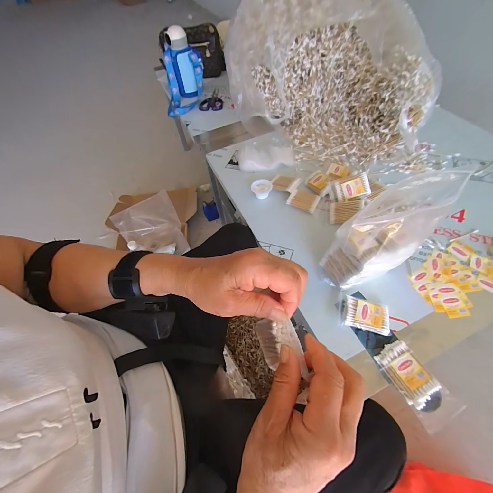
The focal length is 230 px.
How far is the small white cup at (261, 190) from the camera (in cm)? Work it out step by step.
Endpoints: (250, 187), (272, 187)
Actual size ~ 5.9 cm
Size in pixels = 272 - 250 = 22 px
Distance = focal length * actual size / size in pixels = 230 * 5.9 / 22 = 61.7 cm
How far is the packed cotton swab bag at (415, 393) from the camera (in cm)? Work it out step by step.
Endpoints: (381, 350), (450, 421)
Actual size ~ 15.4 cm
Size in pixels = sqrt((450 - 381)**2 + (421 - 350)**2) = 99 px
Distance = focal length * actual size / size in pixels = 230 * 15.4 / 99 = 35.8 cm
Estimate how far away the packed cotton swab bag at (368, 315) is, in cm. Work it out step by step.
Endpoints: (339, 308), (389, 321)
Actual size ~ 9.5 cm
Size in pixels = sqrt((389 - 339)**2 + (321 - 308)**2) = 52 px
Distance = focal length * actual size / size in pixels = 230 * 9.5 / 52 = 42.0 cm
